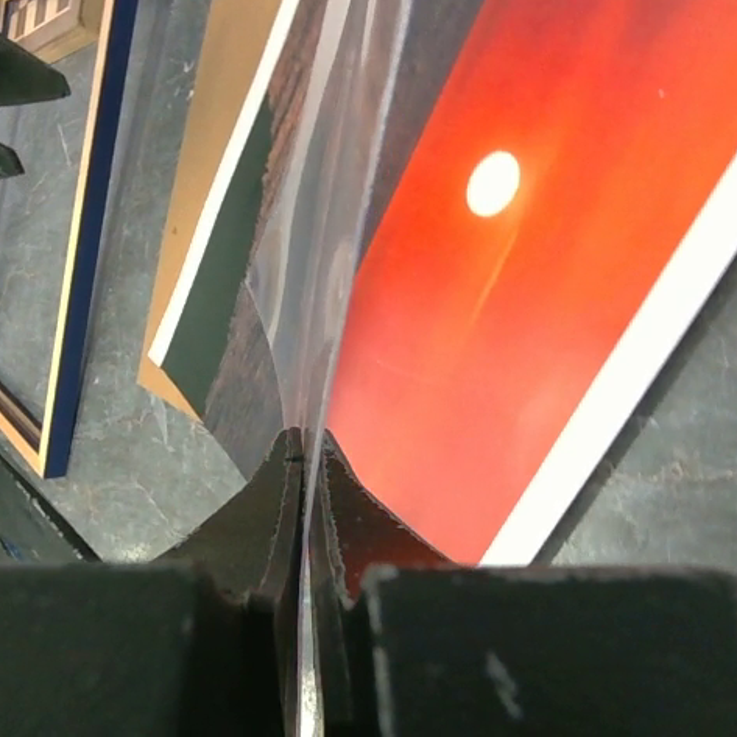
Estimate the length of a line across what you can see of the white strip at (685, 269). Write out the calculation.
True span ≈ 1.5 cm
Edges: (671, 259), (712, 287)
Apparent span = √((712 − 671)² + (287 − 259)²) = 50 px
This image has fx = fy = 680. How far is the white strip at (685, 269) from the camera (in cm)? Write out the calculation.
Distance = focal length × true span / apparent span = 680 × 1.5 / 50 = 20.4 cm
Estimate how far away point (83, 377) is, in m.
0.561
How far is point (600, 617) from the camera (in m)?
0.032
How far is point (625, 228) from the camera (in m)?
0.232
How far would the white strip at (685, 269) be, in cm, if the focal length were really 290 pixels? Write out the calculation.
Distance = focal length × true span / apparent span = 290 × 1.5 / 50 = 8.7 cm
